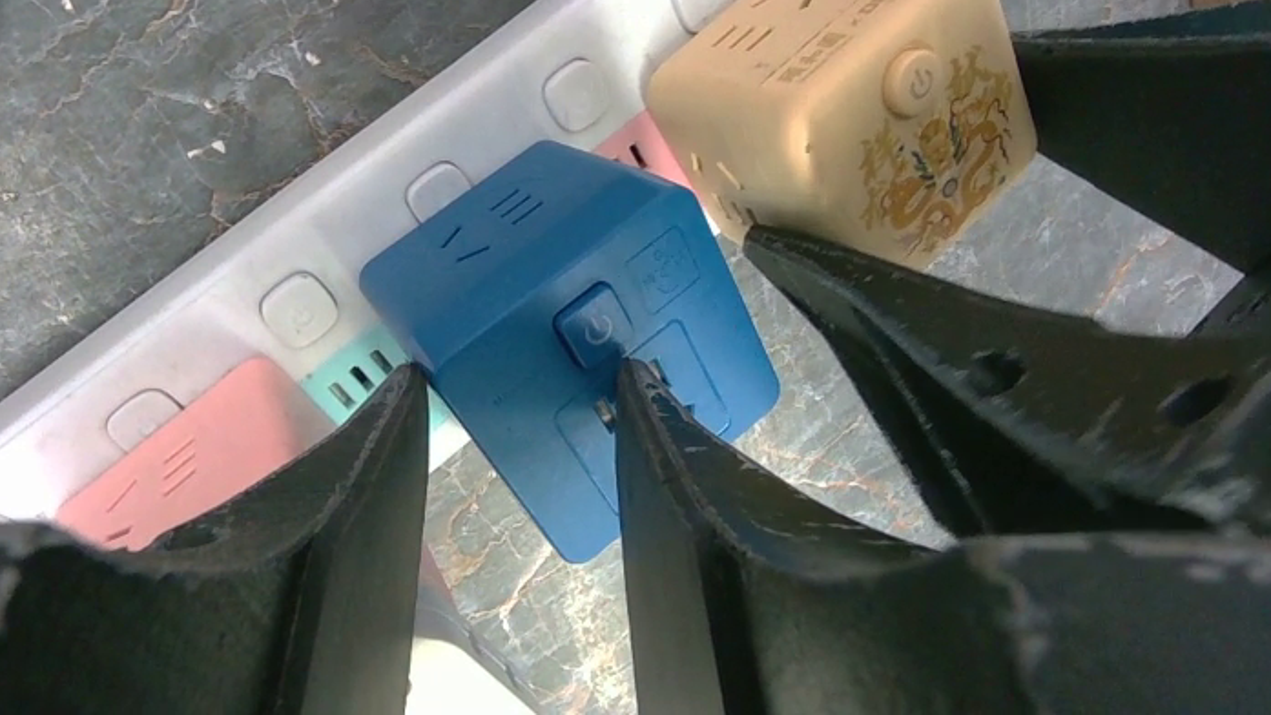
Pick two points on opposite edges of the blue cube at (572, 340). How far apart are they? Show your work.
True size ≈ 5.8 cm
Edge pixels: (461, 424), (712, 235)
Size in pixels = √((712 - 461)² + (424 - 235)²) = 314 px
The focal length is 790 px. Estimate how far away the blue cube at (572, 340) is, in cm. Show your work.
Distance = focal length × true size / size in pixels = 790 × 5.8 / 314 = 14.6 cm
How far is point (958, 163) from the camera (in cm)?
16.6
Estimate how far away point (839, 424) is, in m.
0.31
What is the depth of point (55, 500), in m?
0.17
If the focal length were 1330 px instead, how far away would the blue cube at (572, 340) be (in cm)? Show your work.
Distance = focal length × true size / size in pixels = 1330 × 5.8 / 314 = 24.6 cm
